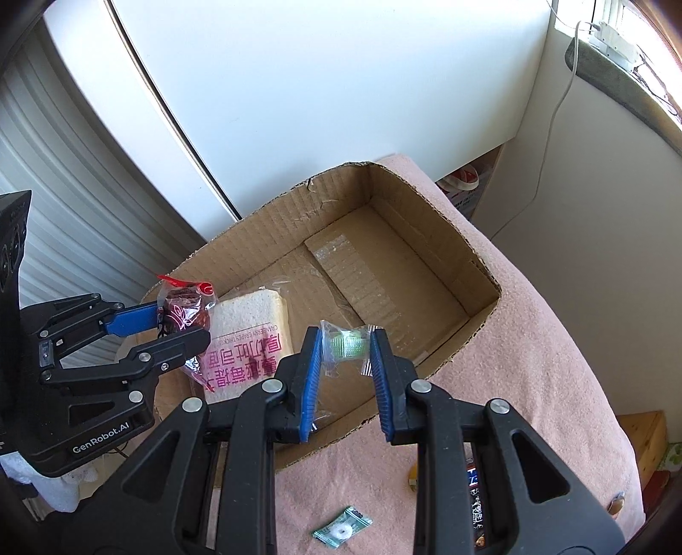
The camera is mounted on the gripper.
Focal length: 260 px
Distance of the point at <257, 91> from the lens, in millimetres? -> about 163 mm
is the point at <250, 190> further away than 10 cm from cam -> yes
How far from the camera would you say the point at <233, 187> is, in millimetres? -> about 223 mm
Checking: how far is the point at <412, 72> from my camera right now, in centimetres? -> about 22.1 cm
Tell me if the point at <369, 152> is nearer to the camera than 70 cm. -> yes
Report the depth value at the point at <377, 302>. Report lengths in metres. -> about 0.218 m
